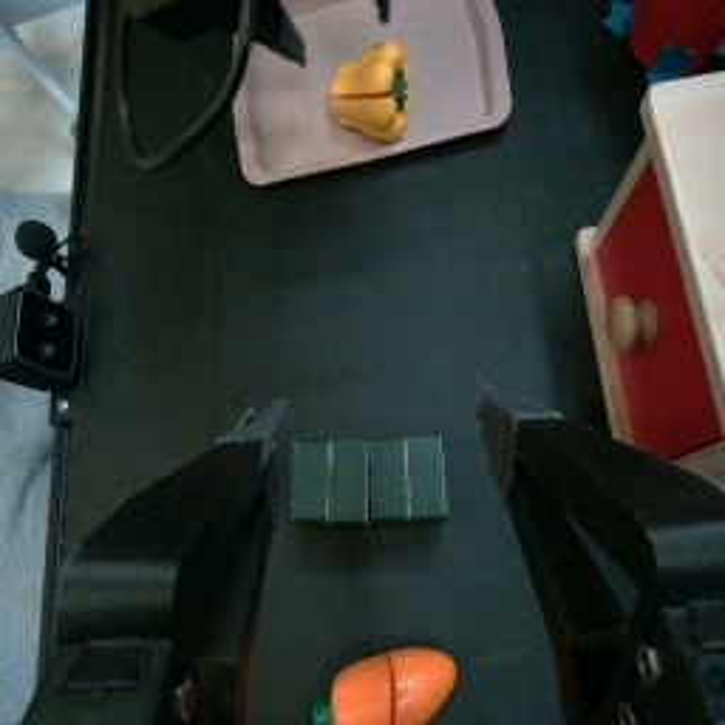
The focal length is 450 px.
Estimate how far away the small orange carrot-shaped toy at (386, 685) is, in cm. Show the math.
Actual size: about 6.4 cm
Edges: (332, 685), (454, 685)
Size in pixels = 454 - 332 = 122 px
Distance from the camera = focal length * actual size / size in pixels = 450 * 6.4 / 122 = 23.6 cm
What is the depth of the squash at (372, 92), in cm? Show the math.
Actual size: about 6.2 cm
Edges: (329, 92), (409, 92)
Size in pixels = 409 - 329 = 80 px
Distance from the camera = focal length * actual size / size in pixels = 450 * 6.2 / 80 = 34.9 cm
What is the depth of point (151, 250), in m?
0.352
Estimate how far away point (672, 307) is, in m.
0.226
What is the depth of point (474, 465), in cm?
28.4
